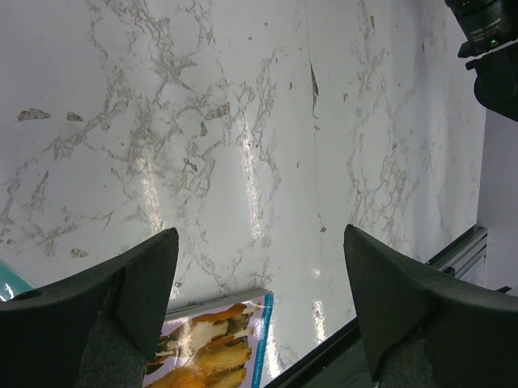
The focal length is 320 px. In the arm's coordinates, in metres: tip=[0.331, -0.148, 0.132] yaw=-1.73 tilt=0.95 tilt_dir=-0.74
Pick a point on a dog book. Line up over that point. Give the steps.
Dog book: at (211, 347)
Spot straight below the gripper: (165, 203)
Offset right in the image: about 0.033 m
Offset up in the image: about -0.132 m
Image right, in the arm's axes = (cos(yaw), sin(yaw)) = (cos(-1.73), sin(-1.73)) = (-0.159, -0.987)
Image up, in the arm's axes = (-sin(yaw), cos(yaw)) = (0.987, -0.159)
Move = offset right * image right + offset up * image up = 0.033 * (-0.159, -0.987) + (-0.132) * (0.987, -0.159) = (-0.136, -0.012) m
New position = tip + move = (0.331, -0.148) + (-0.136, -0.012) = (0.195, -0.160) m
Distance to move = sqrt((-0.136)^2 + (-0.012)^2) = 0.137 m
Lined up already (within 0.02 m)? 0.137 >= 0.02, so no
